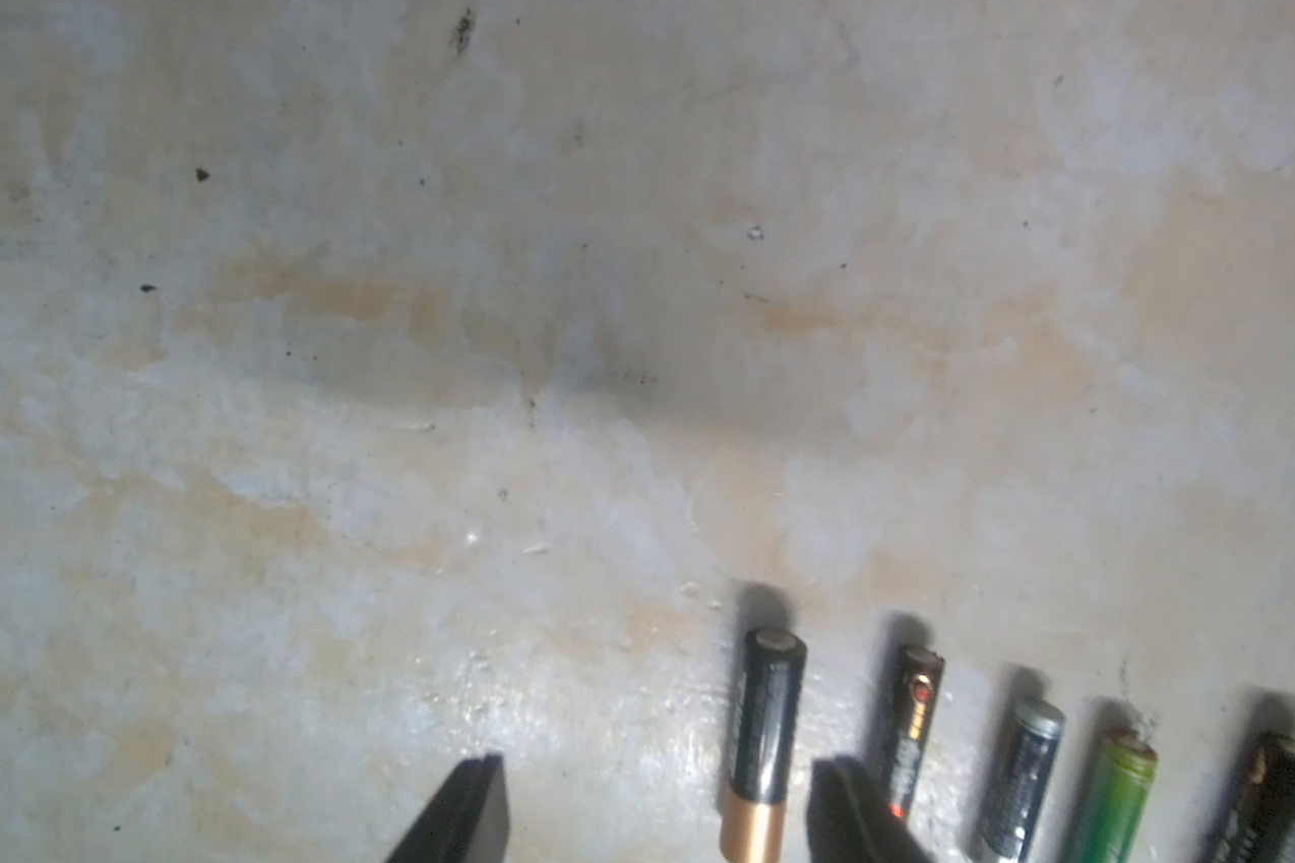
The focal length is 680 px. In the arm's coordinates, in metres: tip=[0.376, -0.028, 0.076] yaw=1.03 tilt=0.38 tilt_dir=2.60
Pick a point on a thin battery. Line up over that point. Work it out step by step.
Thin battery: pixel (919, 666)
Where the gripper would land: (677, 614)
Gap right in the picture ≈ 0.053 m
Gap up in the picture ≈ -0.009 m
Picture right, in the arm's axes = (cos(yaw), sin(yaw)) = (cos(1.03), sin(1.03)) = (0.515, 0.857)
Picture up, in the arm's axes = (-sin(yaw), cos(yaw)) = (-0.857, 0.515)
Move = gap right × picture right + gap up × picture up = 0.053 × (0.515, 0.857) + (-0.009) × (-0.857, 0.515) = (0.035, 0.041) m
Target = tip + move = (0.376, -0.028) + (0.035, 0.041) = (0.411, 0.013) m
Length of the move = √(0.035² + 0.041²) = 0.054 m
Lined up before moving (within 0.02 m)? 0.054 ≥ 0.02, so no
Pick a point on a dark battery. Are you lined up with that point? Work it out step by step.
Dark battery: pixel (1285, 797)
Where the gripper would land: (677, 614)
Gap right in the picture ≈ 0.132 m
Gap up in the picture ≈ -0.035 m
Picture right, in the arm's axes = (cos(yaw), sin(yaw)) = (cos(1.03), sin(1.03)) = (0.515, 0.857)
Picture up, in the arm's axes = (-sin(yaw), cos(yaw)) = (-0.857, 0.515)
Move = gap right × picture right + gap up × picture up = 0.132 × (0.515, 0.857) + (-0.035) × (-0.857, 0.515) = (0.098, 0.095) m
Target = tip + move = (0.376, -0.028) + (0.098, 0.095) = (0.474, 0.067) m
Length of the move = √(0.098² + 0.095²) = 0.136 m
Lined up (within 0.02 m)? 0.136 ≥ 0.02, so no
